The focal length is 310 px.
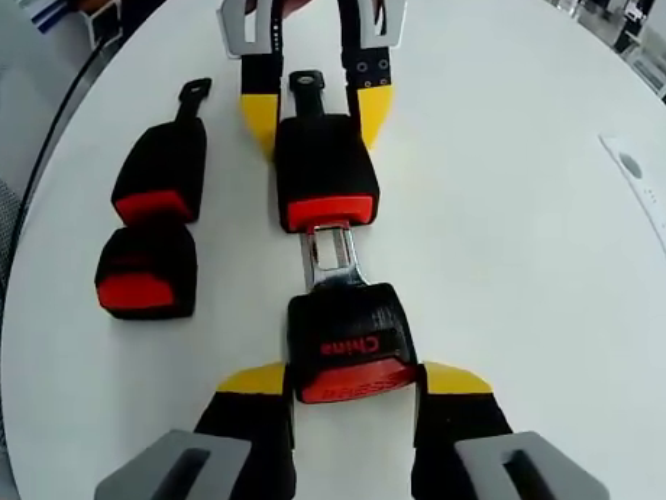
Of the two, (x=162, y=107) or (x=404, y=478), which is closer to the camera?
(x=404, y=478)

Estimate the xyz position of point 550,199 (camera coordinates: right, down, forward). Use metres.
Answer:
(0.168, -0.038, 0.193)

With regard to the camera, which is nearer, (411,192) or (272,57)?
(272,57)

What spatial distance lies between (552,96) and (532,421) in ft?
1.16

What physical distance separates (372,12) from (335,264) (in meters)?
0.14

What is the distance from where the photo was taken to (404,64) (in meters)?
0.26

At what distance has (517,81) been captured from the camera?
0.883ft

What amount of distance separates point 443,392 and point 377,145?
16.7 centimetres

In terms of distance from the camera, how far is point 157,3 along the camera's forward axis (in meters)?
0.79

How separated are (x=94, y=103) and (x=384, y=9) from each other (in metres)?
0.32

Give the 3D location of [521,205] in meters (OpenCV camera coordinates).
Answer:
(0.133, -0.031, 0.187)

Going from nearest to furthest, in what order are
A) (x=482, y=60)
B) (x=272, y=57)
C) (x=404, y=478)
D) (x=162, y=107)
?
(x=404, y=478)
(x=272, y=57)
(x=162, y=107)
(x=482, y=60)

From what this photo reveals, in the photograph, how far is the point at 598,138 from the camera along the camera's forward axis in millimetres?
244

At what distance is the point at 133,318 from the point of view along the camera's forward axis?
5.27 inches

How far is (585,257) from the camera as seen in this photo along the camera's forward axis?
0.17 m

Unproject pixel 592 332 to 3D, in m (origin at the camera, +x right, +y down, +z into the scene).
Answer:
(0.169, 0.056, 0.143)

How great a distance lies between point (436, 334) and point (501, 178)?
0.13 m

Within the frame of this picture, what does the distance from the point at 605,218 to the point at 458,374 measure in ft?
0.75

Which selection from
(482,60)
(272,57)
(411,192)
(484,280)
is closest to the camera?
(272,57)

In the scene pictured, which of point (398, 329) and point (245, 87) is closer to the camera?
point (398, 329)

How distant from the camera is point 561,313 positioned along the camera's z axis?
0.491ft

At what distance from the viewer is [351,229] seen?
0.17 metres

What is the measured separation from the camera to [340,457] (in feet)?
0.38
